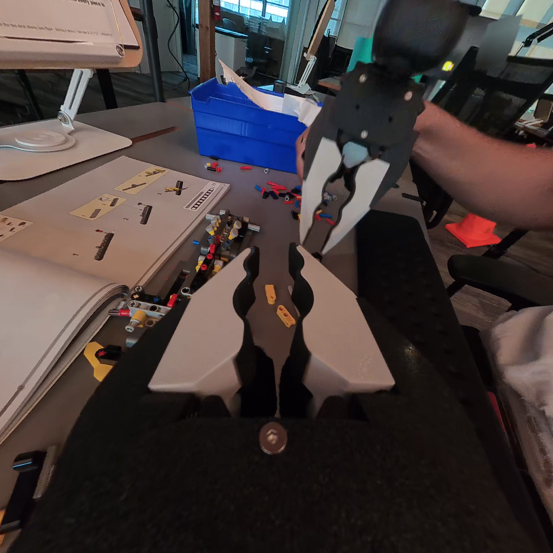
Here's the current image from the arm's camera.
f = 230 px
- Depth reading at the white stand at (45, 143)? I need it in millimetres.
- About 365 millimetres
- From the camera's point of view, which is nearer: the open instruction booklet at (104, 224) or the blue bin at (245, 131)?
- The open instruction booklet
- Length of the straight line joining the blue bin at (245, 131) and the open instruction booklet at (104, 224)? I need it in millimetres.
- About 297 millimetres
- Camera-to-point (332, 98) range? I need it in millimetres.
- About 207 millimetres
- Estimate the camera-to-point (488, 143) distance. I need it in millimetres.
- About 273 millimetres
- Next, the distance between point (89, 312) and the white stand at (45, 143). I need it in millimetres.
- About 380 millimetres
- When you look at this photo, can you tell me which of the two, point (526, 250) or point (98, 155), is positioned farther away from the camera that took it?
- Point (526, 250)
